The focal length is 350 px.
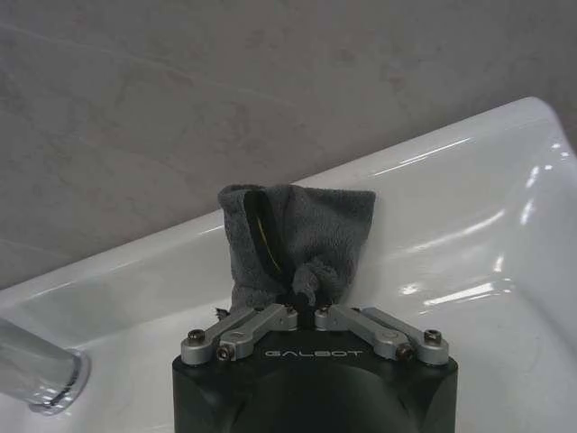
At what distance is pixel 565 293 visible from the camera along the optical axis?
0.19m

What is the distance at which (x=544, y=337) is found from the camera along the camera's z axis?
187mm

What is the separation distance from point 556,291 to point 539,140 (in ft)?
0.30

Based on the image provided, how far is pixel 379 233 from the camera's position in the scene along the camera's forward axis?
24.1cm

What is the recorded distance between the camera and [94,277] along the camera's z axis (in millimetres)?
276

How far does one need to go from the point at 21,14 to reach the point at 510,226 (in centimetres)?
30.2

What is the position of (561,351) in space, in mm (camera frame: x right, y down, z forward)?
(143, 68, 180)

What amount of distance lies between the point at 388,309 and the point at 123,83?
8.46 inches

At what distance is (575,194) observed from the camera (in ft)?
0.64

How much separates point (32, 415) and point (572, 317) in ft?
1.25

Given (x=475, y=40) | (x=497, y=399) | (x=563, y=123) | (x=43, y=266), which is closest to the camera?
(x=497, y=399)

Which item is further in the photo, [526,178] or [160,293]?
[160,293]

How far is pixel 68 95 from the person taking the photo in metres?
0.21

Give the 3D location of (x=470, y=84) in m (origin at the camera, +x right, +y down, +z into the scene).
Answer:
(0.121, -0.087, 0.226)

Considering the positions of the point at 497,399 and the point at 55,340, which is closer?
the point at 497,399

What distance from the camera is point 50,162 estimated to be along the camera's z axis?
0.24 metres

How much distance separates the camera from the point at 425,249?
0.779 ft

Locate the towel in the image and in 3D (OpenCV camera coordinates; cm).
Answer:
[301,240], at (1.0, 1.3, 20.7)
